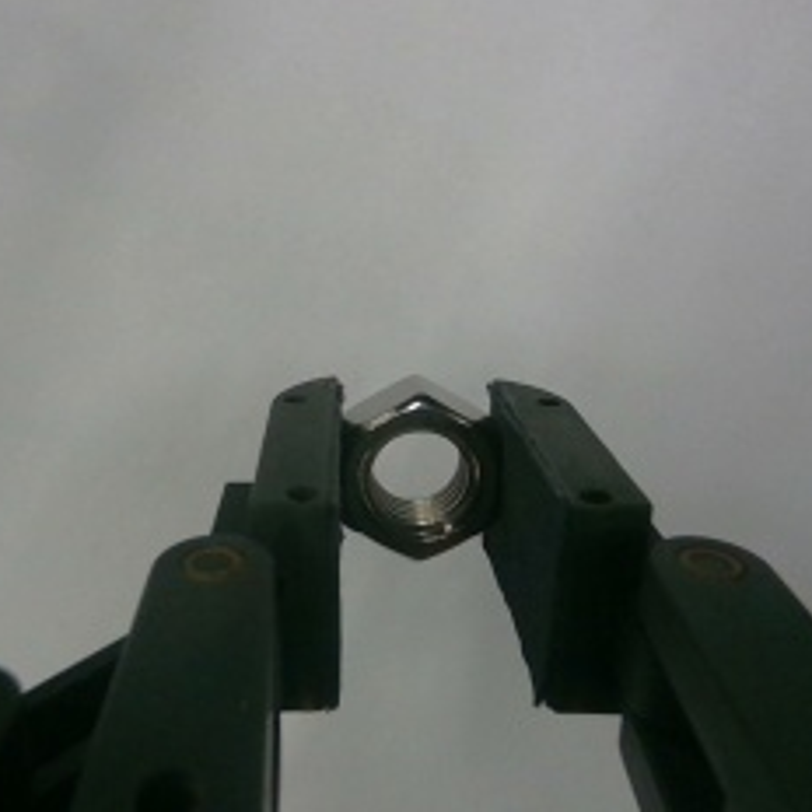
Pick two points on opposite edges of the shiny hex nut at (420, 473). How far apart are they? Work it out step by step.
Physical size ~ 2.2 cm
Edge pixels: (420, 379), (420, 558)
Apparent size = 558 - 379 = 179 px
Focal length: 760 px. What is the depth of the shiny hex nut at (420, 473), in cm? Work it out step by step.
Distance from the camera = focal length * physical size / apparent size = 760 * 2.2 / 179 = 9.3 cm
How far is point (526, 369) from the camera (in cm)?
14.4
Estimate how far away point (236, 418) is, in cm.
14.8
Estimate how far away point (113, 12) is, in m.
0.143
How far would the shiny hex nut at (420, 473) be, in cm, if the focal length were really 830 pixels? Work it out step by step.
Distance from the camera = focal length * physical size / apparent size = 830 * 2.2 / 179 = 10.2 cm
